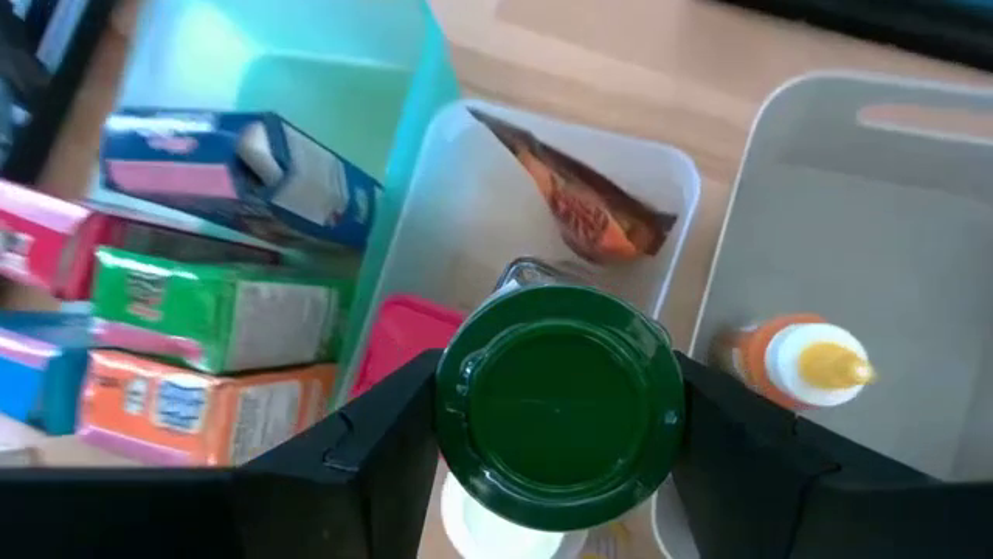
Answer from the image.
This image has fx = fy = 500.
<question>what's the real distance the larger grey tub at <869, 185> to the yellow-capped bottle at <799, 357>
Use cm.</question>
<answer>The distance is about 14.2 cm.</answer>
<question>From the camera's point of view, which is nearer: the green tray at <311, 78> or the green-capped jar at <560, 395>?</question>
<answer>The nearer one is the green-capped jar.</answer>
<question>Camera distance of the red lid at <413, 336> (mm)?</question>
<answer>That's 213 mm.</answer>
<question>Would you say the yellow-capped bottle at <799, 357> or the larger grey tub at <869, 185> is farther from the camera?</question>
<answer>The farther one is the larger grey tub.</answer>
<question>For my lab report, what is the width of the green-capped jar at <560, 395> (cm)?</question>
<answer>It's about 4.4 cm across.</answer>
